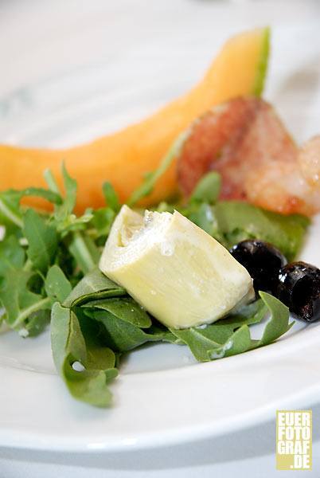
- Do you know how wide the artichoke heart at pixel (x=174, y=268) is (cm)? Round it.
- About 3 cm.
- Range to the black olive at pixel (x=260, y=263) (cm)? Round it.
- About 29 cm.
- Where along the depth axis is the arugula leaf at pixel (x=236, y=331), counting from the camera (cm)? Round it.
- About 26 cm.
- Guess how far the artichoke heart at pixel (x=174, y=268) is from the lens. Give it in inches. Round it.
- About 11 in.
